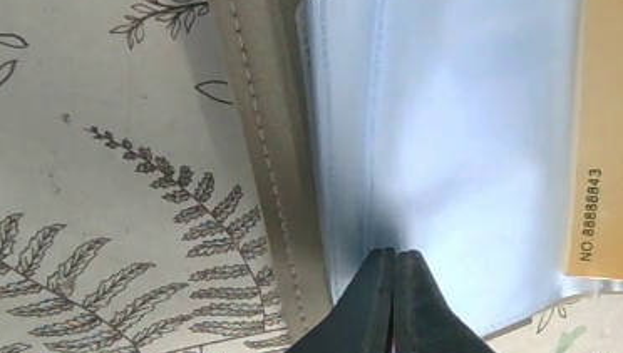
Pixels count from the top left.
The spot at (123, 141) is how far from the spot at (314, 111)? Use centimetres. Reply in plain English.
=> Close to 3.3 cm.
camera to the spot at (119, 216) distance pls
Use centimetres. Reply in plain English.
=> 13.4 cm or so.
Depth estimate for the spot at (319, 266), please. Use centimetres. Reply in plain English.
=> It's about 14.8 cm away.
